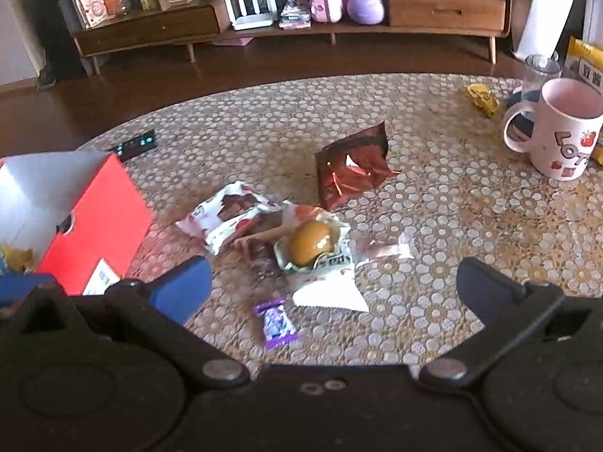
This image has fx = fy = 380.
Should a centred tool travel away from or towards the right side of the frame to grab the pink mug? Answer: towards
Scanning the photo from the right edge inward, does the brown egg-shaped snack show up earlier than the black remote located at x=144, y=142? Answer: yes
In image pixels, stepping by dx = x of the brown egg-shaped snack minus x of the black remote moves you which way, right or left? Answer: right
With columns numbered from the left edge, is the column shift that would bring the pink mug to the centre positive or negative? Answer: negative
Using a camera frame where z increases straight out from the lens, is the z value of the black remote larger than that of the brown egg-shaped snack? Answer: yes
